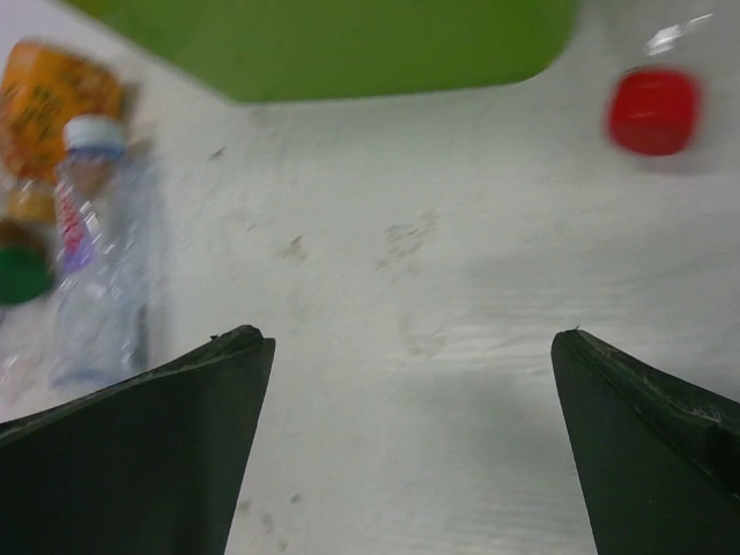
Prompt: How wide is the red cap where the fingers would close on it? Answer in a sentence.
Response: The red cap is roughly 3.0 cm across.

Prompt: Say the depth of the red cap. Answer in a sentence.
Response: The z-distance from the camera to the red cap is 17.2 cm.

